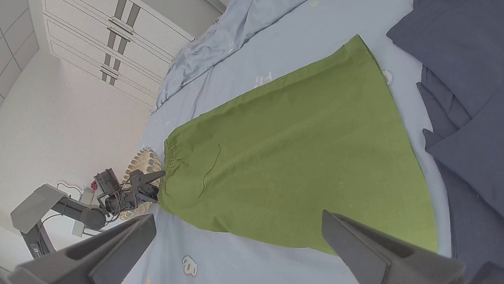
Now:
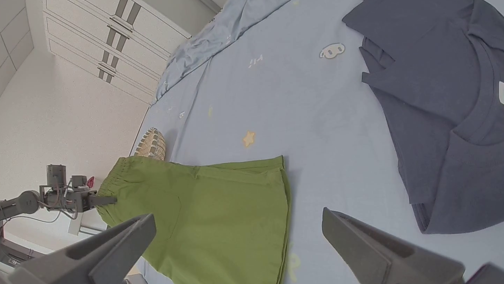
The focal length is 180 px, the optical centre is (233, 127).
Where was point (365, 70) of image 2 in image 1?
[428, 127]
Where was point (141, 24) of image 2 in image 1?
[141, 26]
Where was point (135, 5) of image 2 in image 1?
[135, 6]
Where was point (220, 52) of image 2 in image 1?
[222, 61]
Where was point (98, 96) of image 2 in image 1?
[101, 98]
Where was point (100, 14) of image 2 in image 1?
[99, 16]
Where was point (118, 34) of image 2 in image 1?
[118, 36]
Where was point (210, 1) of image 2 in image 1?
[216, 0]
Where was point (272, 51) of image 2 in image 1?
[284, 69]
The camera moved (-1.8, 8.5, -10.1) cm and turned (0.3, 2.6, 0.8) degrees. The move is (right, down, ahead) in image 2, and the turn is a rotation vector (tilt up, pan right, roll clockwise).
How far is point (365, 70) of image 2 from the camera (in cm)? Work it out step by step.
Same point in image 1: (428, 127)
Lens distortion: too large to triangulate
Estimated depth ≈ 23.6 cm
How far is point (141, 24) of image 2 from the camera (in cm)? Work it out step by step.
Same point in image 1: (141, 26)
Lens distortion: too large to triangulate
Estimated depth ≈ 128.8 cm
